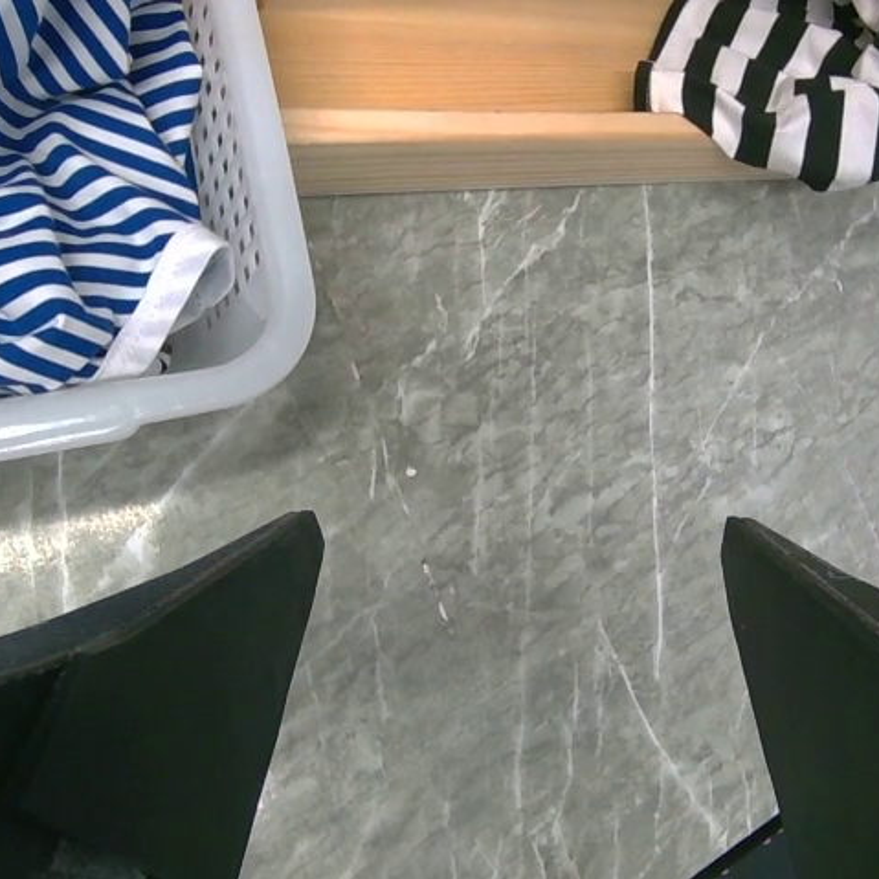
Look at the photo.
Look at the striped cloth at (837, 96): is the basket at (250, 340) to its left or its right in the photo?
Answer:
left
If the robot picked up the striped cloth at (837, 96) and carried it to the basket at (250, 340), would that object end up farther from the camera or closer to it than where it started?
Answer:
closer
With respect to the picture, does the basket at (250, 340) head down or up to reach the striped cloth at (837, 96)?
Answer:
up
